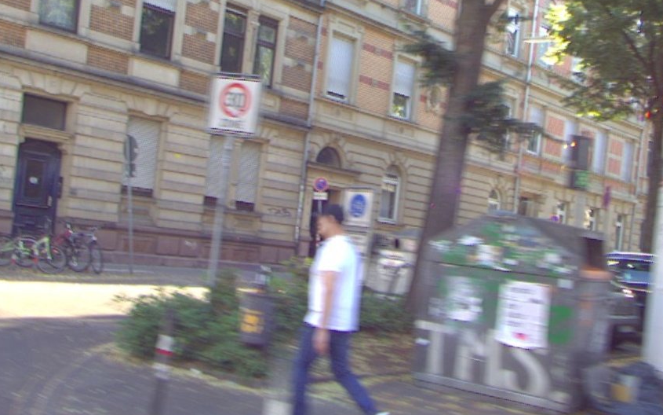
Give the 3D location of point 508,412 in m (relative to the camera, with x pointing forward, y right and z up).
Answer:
(7.26, 1.67, -1.86)

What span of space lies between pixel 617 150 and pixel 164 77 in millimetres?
26178

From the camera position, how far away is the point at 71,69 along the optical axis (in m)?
19.4

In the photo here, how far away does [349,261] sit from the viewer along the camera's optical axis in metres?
5.61

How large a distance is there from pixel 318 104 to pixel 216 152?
4164 millimetres

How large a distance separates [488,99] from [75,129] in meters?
13.1

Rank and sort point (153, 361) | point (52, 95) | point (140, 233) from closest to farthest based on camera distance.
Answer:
point (153, 361)
point (52, 95)
point (140, 233)

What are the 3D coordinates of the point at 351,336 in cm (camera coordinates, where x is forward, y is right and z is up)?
(572, 14, -92)

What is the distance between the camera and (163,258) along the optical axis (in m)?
21.5

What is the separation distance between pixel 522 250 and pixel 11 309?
7.15m

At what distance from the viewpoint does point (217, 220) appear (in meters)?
23.0

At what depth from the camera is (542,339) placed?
7.24 metres

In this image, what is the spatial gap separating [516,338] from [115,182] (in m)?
15.3

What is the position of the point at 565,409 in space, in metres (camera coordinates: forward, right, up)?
(7.02, 2.14, -1.78)

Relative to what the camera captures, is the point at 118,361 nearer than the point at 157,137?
Yes

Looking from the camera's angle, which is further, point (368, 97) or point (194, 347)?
point (368, 97)

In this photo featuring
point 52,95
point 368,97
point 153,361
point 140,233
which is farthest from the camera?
point 368,97

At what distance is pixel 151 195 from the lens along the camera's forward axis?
2171 centimetres

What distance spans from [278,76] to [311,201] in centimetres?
399

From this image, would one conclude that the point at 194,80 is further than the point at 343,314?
Yes

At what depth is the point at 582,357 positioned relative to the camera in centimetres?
732

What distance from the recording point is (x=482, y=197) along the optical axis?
31670 millimetres

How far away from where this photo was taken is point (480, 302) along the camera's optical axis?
24.9 ft
